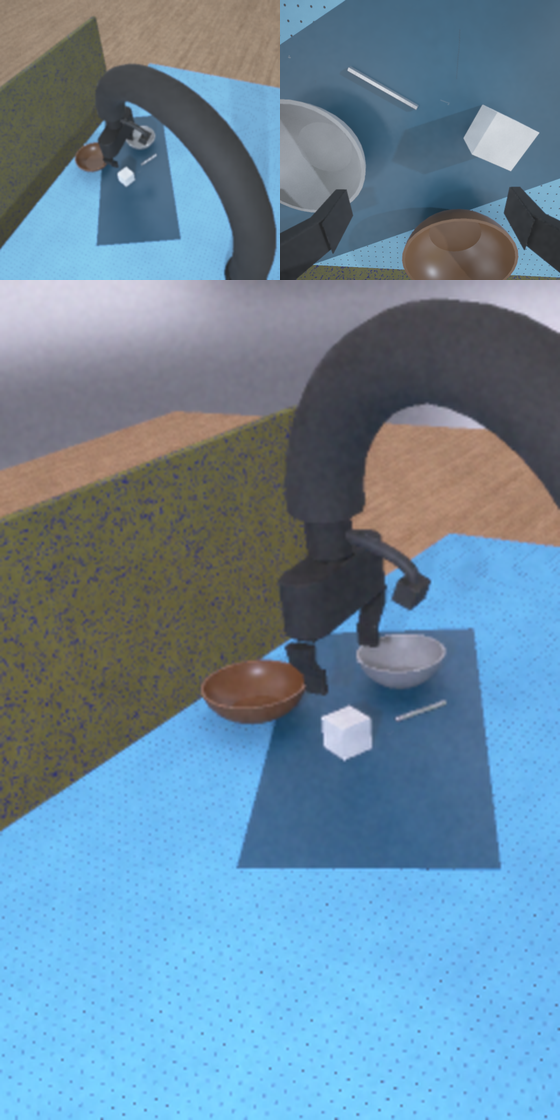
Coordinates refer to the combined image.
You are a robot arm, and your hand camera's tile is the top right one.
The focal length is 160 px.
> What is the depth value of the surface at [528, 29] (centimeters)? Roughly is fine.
I'd estimate 12 cm.
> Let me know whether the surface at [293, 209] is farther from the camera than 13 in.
No.
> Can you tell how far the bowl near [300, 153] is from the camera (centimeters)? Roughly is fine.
Roughly 16 cm from the viewpoint.
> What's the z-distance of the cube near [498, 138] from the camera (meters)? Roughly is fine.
I'd say 0.11 m.
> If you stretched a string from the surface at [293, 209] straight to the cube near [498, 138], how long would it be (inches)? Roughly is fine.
Just about 9 in.
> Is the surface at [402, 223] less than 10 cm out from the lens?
No.
